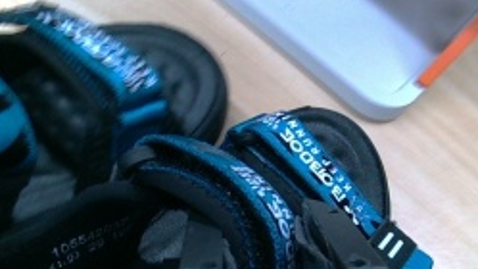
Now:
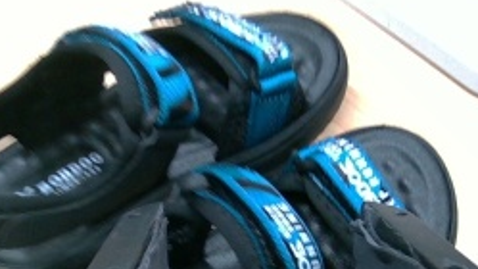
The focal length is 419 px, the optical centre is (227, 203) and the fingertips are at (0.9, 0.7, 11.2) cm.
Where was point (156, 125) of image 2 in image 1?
out of view
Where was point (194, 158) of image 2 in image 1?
[50, 193]
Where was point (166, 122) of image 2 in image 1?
out of view
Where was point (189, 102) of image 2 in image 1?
[21, 144]
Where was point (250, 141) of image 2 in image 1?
[116, 173]
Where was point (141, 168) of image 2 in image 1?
out of view
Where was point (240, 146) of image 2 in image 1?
[103, 180]
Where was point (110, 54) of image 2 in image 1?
out of view
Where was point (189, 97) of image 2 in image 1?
[21, 137]
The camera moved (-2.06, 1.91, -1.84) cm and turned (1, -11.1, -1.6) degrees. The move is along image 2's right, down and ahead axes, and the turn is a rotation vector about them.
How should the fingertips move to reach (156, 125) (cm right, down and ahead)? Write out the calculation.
In image 1: out of view, so can't triangulate
Estimated depth ~ 13.6 cm
Right of the camera = (x - centre x) * depth / focal length = (156 - 227) * 13.6 / 419 = -2.3 cm
Down from the camera = (y - centre y) * depth / focal length = (125 - 203) * 13.6 / 419 = -2.5 cm
Offset = (right, down, depth) - fingertips = (-2.3, -2.5, 13.6) - (0.9, 0.7, 11.2) = (-3.2, -3.2, 2.4) cm
Would closing now pinch that exact spot? no
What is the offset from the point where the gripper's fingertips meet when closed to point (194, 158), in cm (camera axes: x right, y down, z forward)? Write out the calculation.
In image 1: (50, 193)
Lens distortion: small
With the camera's turn undone = (50, 193) rotated by (-1, 11.1, 1.6) degrees = (140, 197)
Parallax in x = 140 - 194 = -54 px
Pixels from centre = 140 - 227 = -87 px
Depth = (focal length * move right - pixels from centre * move ahead) / parallax = (419 * (-2.06) - (-87) * (-1.84)) / (-54) = (-863.14 - 160.08) / (-54) = -1023.22 / (-54) = 18.9 cm
Right of the camera = (x - centre x) * depth / focal length = (194 - 227) * 18.9 / 419 = -1.5 cm
Down from the camera = (y - centre y) * depth / focal length = (158 - 203) * 18.9 / 419 = -2.0 cm
Offset = (right, down, depth) - fingertips = (-1.5, -2.0, 18.9) - (0.9, 0.7, 11.2) = (-2.4, -2.7, 7.7) cm
Would closing now pinch that exact spot? no
